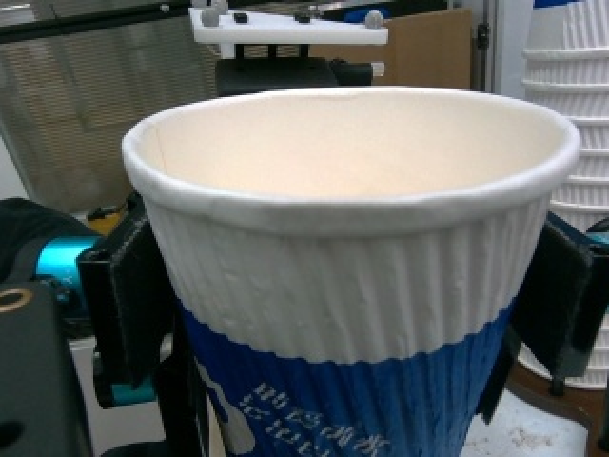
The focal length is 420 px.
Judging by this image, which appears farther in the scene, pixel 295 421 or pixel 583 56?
pixel 583 56

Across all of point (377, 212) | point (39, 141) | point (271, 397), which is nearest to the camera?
point (377, 212)

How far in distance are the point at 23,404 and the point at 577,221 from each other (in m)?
0.24

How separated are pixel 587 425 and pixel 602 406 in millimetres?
14

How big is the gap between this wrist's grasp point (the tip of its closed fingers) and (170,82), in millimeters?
2458

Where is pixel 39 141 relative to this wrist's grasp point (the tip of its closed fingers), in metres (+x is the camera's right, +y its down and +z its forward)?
(-1.470, -0.484, 2.126)

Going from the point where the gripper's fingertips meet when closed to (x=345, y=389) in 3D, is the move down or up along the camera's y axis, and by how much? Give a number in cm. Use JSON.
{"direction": "down", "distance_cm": 1.9}

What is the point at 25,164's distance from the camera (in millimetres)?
2261

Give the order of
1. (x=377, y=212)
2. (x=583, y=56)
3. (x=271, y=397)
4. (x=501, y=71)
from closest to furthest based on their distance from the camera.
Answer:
(x=377, y=212)
(x=271, y=397)
(x=583, y=56)
(x=501, y=71)

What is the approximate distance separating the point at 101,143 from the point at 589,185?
253.8 centimetres

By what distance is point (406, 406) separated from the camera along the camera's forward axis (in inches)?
2.71

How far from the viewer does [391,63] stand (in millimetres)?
1762

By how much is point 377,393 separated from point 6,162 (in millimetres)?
2577

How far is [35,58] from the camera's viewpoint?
2.09 m

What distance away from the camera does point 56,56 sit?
6.936 feet

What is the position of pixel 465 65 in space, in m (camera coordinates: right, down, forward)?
(0.697, -0.706, 1.797)

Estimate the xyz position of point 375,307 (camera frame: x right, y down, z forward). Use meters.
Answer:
(0.010, 0.011, 0.057)

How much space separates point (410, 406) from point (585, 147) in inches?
7.36

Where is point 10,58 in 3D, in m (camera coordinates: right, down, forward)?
(-1.503, -0.872, 2.069)

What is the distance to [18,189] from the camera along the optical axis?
2.17 m

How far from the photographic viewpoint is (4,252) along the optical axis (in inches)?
12.96

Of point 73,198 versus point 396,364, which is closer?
point 396,364

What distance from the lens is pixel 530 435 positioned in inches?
9.55

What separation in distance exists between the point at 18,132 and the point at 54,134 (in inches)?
6.80

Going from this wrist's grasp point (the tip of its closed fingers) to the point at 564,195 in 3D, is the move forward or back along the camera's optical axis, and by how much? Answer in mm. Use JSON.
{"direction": "forward", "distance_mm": 102}

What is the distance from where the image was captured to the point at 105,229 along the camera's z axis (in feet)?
6.99

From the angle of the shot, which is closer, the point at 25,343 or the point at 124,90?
the point at 25,343
